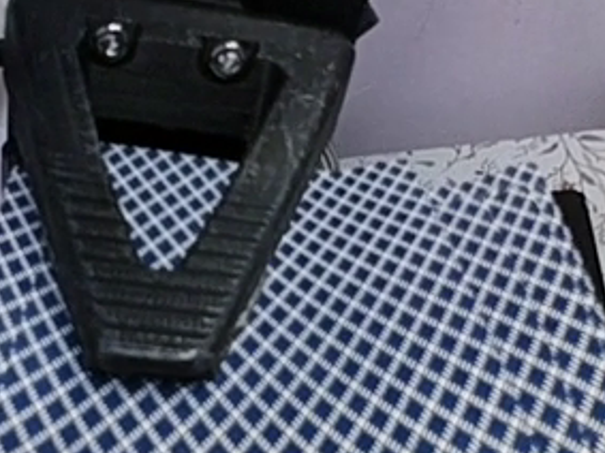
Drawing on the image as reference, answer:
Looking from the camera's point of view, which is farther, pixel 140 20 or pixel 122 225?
pixel 140 20

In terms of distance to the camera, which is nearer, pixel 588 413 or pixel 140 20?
pixel 588 413

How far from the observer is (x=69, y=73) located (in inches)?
4.51

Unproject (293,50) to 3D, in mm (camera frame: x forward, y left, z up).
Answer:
(133, 1, 33)

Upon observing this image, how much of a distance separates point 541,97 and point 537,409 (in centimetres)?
74.4

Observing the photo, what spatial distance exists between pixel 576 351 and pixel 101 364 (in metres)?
0.059

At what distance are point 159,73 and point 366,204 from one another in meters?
0.045

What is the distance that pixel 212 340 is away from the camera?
0.295ft

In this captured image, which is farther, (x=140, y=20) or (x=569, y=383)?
(x=140, y=20)

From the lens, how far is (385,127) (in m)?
0.846

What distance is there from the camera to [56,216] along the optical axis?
98 mm

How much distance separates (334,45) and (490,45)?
2.190 ft

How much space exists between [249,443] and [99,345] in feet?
0.072

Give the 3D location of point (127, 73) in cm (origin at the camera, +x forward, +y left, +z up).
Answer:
(12.5, 3.1, 2.7)

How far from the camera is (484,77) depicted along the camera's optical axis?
2.549 feet

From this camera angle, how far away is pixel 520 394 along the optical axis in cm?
8.4

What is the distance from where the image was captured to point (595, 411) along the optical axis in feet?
0.267

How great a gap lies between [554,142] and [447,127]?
0.147 metres

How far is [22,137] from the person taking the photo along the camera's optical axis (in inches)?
4.32

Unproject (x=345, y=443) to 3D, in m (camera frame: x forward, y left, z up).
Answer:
(0.080, -0.005, -0.024)

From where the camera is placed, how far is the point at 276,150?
117 mm
